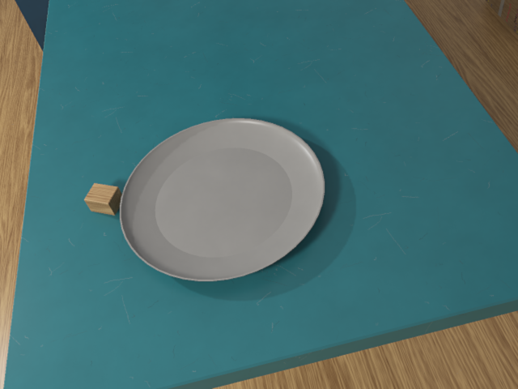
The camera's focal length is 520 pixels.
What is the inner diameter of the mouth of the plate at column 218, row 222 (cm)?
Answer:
23
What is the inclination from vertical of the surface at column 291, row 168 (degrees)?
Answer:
75
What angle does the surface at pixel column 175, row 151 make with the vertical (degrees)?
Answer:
71
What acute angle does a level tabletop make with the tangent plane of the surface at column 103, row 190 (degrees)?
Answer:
0
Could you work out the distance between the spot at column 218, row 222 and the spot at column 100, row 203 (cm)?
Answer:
14
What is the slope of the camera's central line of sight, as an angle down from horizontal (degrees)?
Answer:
50
